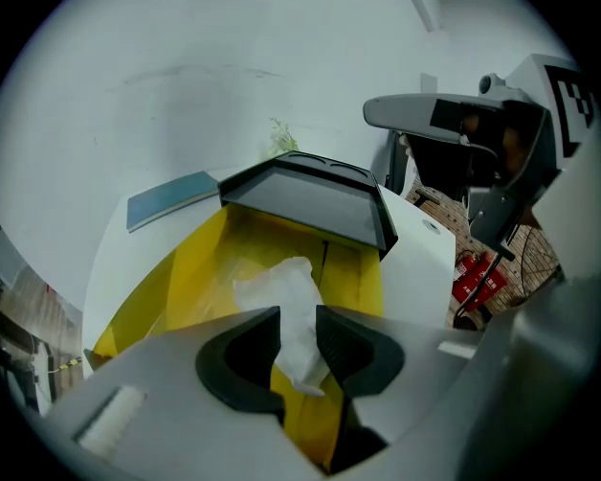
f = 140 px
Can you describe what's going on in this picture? A gripper with black fingertips is positioned over an open yellow container with a crumpled white item in it. A dark grey tray and a flat blue-green item sit nearby on a white table against a pale wall. Another piece of robotic equipment is visible on the right, with something red on the floor below it.
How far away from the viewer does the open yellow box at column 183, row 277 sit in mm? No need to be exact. 135 millimeters.
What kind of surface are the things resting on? They are on a white tabletop next to a plain, pale wall.
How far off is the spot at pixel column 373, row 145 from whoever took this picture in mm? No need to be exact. 750 millimeters.
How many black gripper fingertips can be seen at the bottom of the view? Two
